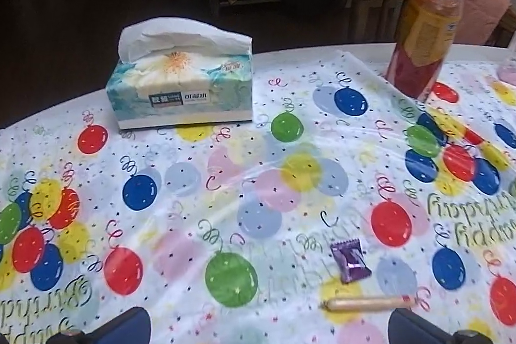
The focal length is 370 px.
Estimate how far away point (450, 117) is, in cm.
41.6
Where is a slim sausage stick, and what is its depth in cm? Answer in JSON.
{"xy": [367, 303], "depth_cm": 31.0}
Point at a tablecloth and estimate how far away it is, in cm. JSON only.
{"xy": [191, 195], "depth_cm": 36.3}
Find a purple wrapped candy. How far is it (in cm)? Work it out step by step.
Pixel: (350, 260)
Edges: (343, 240), (358, 280)
Apparent size = √((358 - 343)² + (280 - 240)²) = 43 px
Actual size ≈ 4.0 cm
Depth = focal length · actual size / apparent size = 370 · 4.0 / 43 = 34.4 cm
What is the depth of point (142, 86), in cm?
34.7
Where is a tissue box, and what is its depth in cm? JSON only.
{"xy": [180, 86], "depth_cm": 35.2}
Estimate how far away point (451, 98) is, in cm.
45.6
